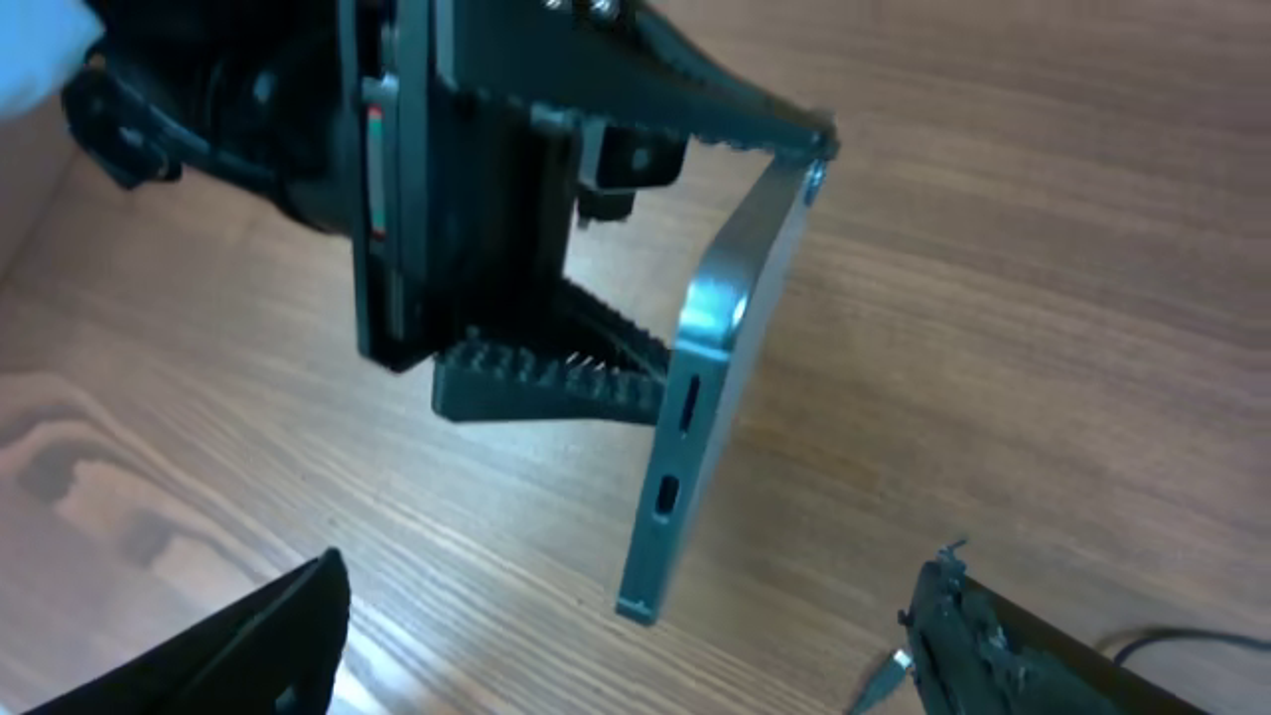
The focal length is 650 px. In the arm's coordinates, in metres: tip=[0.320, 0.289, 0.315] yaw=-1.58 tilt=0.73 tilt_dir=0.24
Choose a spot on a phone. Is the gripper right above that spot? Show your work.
Phone: pixel (725, 378)
Going straight down, the gripper lands at: (744, 551)
Gap right in the picture ~ 0.017 m, ignoring height (the point only appears left of the landing spot because of the viewpoint)
Gap up in the picture ~ 0.028 m
Picture right, in the arm's axes = (cos(yaw), sin(yaw)) = (cos(-1.58), sin(-1.58)) = (-0.009, -1.000)
Picture up, in the arm's axes = (-sin(yaw), cos(yaw)) = (1.000, -0.009)
Move = gap right * picture right + gap up * picture up = 0.017 * (-0.009, -1.000) + 0.028 * (1.000, -0.009) = (0.028, -0.017) m
Goal = tip + move = (0.320, 0.289) + (0.028, -0.017) = (0.348, 0.272) m
Length of the move = sqrt(0.028**2 + (-0.017)**2) = 0.033 m
Lined up (within 0.02 m)? 0.033 >= 0.02, so no
